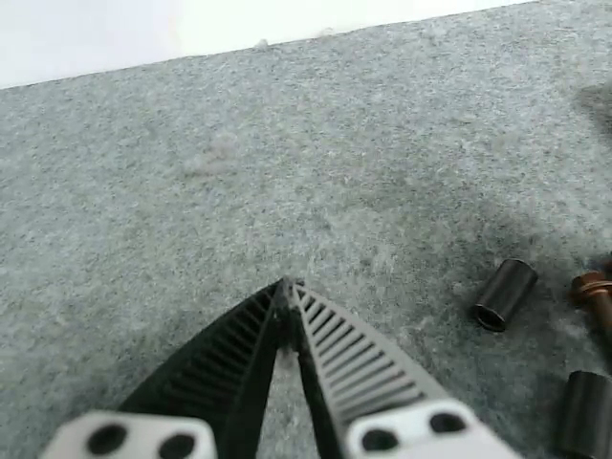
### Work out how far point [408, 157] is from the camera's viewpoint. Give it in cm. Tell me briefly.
29.8cm from the camera.

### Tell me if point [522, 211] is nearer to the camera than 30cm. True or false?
true

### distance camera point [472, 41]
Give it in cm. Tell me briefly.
Roughly 38.3cm.

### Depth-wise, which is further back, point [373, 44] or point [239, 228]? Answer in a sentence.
The more distant is point [373, 44].

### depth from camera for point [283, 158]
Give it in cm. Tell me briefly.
Close to 31.6cm.

